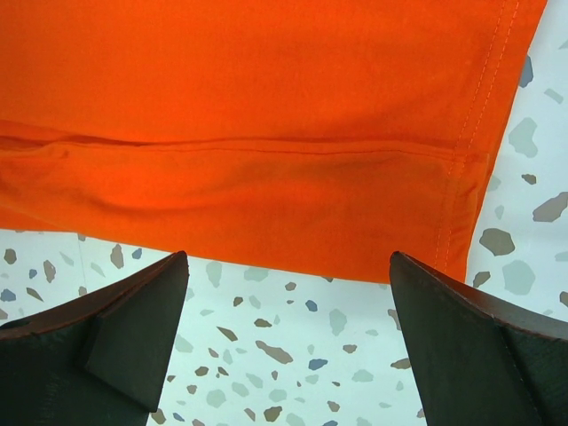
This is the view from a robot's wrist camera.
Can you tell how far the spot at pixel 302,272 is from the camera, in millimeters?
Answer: 241 millimeters.
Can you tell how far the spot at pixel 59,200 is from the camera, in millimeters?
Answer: 262 millimeters.
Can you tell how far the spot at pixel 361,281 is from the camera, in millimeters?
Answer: 238 millimeters.
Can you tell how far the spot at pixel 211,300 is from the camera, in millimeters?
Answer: 267 millimeters.
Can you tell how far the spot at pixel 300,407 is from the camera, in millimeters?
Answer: 278 millimeters.
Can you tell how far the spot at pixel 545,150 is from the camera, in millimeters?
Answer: 194 millimeters.
